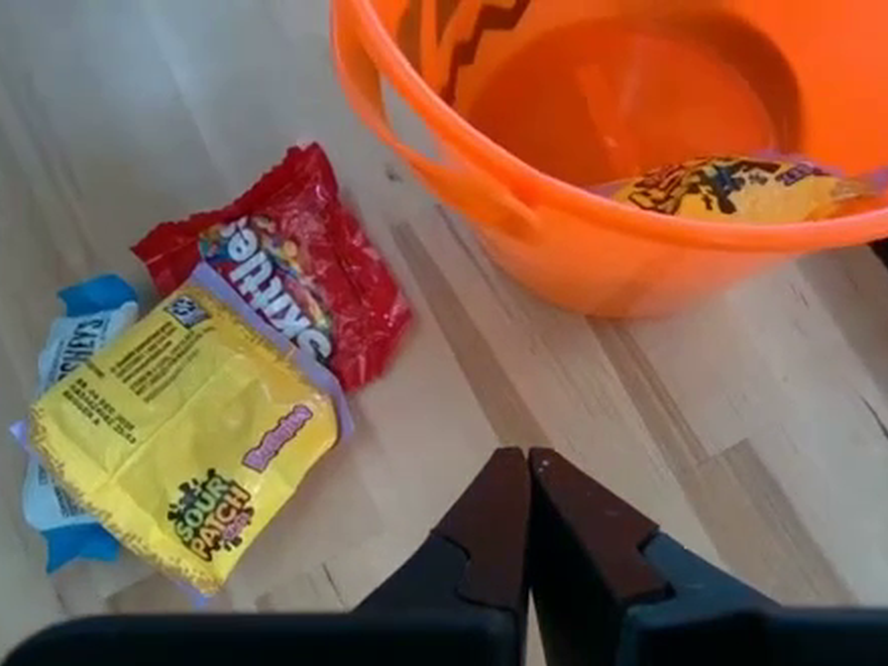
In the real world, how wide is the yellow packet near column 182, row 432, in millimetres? 72 millimetres
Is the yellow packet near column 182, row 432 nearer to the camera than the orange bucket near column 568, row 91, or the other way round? the yellow packet
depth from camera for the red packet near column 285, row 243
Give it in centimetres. 21.1 centimetres
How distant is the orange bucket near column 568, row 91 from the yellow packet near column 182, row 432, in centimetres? 16.9 centimetres
